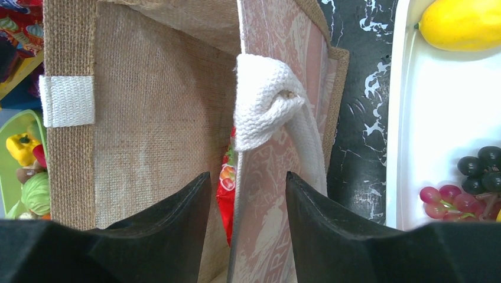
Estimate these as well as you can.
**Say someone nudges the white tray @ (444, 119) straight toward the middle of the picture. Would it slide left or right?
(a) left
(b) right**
a

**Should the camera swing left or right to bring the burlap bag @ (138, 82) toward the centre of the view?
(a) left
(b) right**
a

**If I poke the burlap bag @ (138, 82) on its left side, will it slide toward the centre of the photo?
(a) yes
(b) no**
a

